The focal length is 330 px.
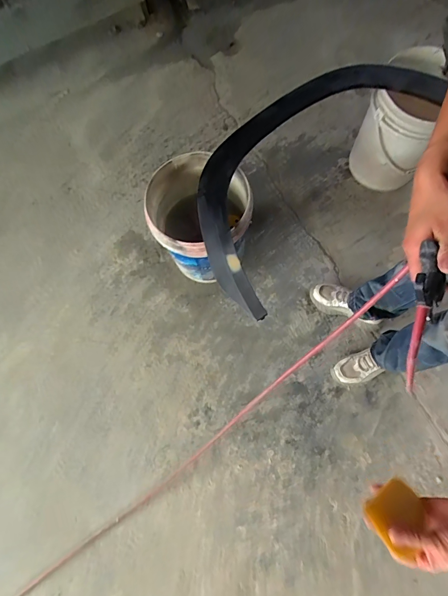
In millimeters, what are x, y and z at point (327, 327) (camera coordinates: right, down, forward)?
(364, 107, 1168)

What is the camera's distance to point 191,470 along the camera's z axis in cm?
104.8

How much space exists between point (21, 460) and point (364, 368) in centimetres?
115.4

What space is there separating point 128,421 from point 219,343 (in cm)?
40.1

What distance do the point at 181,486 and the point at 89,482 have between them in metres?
0.297

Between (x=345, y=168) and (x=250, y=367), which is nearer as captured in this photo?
(x=250, y=367)

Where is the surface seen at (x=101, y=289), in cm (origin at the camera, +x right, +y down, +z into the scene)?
(-45.6, -3.2, 122.8)

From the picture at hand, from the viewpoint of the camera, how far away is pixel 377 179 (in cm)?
126.8

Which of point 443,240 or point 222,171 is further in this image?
point 222,171

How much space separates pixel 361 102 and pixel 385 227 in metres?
0.548

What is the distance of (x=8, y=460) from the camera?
1072 millimetres

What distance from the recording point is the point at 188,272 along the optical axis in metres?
1.173

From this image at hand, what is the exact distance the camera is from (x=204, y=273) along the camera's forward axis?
3.709 ft

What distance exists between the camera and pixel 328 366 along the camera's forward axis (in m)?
1.133

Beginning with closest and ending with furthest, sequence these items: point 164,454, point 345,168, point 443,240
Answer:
1. point 443,240
2. point 164,454
3. point 345,168

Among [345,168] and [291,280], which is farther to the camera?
[345,168]

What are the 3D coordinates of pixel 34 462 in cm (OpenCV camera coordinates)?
(-61.8, 53.6, 105.9)

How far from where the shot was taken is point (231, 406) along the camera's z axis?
1.104 meters

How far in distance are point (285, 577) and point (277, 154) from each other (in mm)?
1496

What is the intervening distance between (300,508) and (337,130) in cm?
141.3

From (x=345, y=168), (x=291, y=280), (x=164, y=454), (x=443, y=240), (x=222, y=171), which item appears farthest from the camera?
(x=345, y=168)

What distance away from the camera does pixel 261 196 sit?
1367 millimetres

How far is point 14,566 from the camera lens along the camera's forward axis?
986 millimetres
